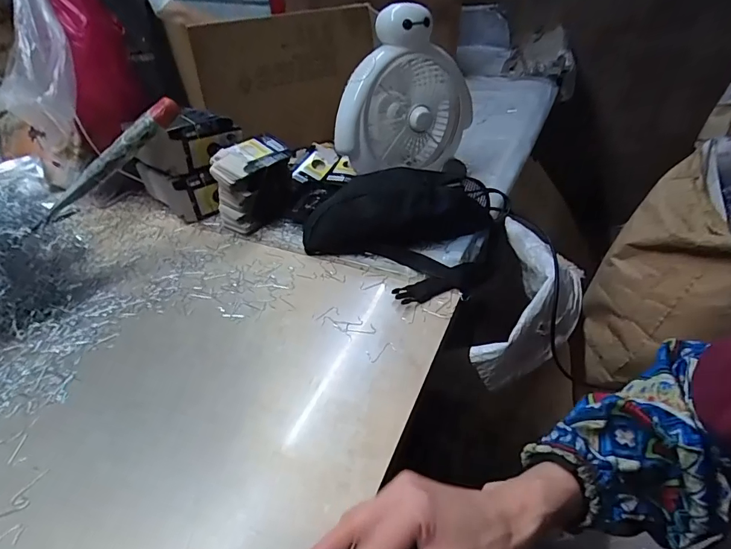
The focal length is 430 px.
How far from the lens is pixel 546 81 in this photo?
1260 mm

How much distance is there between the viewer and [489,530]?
0.272 metres

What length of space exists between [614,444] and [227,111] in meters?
0.827

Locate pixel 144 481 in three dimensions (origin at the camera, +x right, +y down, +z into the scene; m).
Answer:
(-0.192, 0.181, 0.377)

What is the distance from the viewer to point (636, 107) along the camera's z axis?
4.697 ft

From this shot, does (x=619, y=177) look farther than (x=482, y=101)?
Yes

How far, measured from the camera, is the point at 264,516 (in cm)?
35.8

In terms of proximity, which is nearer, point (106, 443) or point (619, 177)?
point (106, 443)

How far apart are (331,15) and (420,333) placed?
0.591 m

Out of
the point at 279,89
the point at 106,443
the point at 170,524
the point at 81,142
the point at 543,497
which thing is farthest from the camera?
the point at 279,89

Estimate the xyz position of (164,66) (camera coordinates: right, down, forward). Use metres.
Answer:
(-0.335, -0.346, 0.720)

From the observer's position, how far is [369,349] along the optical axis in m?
0.488

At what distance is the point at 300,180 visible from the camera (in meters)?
0.784

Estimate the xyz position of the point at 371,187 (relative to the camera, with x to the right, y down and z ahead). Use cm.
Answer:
(0.9, -12.5, 62.2)

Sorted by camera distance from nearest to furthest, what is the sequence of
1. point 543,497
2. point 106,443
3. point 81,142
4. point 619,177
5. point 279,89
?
point 543,497
point 106,443
point 81,142
point 279,89
point 619,177

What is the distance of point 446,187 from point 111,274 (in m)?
0.486

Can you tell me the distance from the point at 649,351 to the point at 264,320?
2.646 feet

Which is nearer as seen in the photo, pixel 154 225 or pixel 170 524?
pixel 170 524

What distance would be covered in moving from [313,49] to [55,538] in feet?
2.591

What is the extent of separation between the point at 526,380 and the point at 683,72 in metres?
1.294

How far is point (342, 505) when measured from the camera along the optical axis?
0.361 m

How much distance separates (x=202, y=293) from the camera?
573 mm

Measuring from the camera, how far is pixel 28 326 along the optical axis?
1.710 ft
